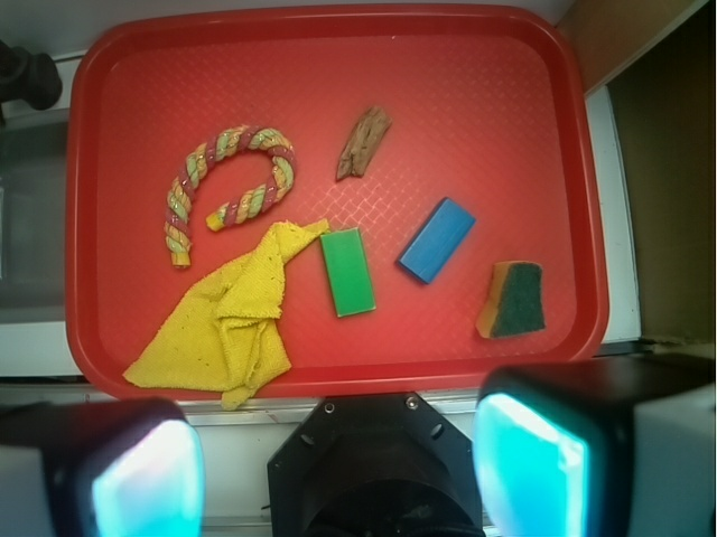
The spot at (247, 471) — depth? Measure in centimeters. Leave out the unit.
26.1
Need depth of the green block at (348, 272) from the camera. Measure in centimeters. Leave out the unit.
26.2
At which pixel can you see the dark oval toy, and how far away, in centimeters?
Can't see any dark oval toy.
Find the depth of the spot at (195, 236). Measure in centimeters. Leave out the unit.
27.4
Roughly how far is the red tray at (504, 45) from the spot at (638, 285) in the actual scene? Measure in centimeters. Leave out the unit.
22.7
Give the pixel coordinates of the yellow cloth.
(231, 318)
